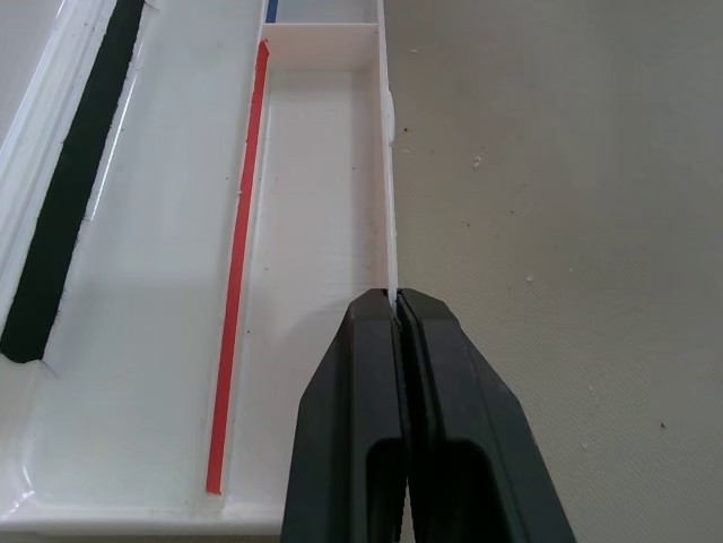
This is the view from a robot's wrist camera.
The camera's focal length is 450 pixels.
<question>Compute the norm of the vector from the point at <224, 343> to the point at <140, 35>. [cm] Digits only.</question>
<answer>10.7</answer>
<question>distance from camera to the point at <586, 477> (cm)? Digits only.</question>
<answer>9.4</answer>
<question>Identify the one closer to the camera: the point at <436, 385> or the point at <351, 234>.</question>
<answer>point at <436, 385></answer>
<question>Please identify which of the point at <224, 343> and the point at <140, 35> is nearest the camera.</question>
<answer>point at <224, 343></answer>
